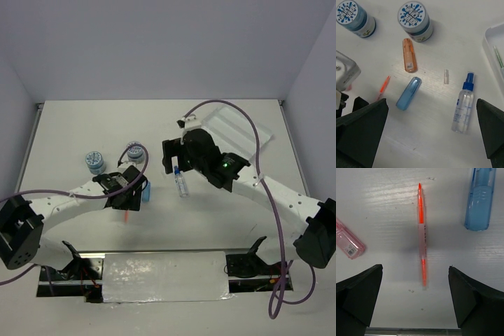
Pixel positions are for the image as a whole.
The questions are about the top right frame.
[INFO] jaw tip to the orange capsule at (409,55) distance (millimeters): 246
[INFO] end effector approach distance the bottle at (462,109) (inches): 3.3
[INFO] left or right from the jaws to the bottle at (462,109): right
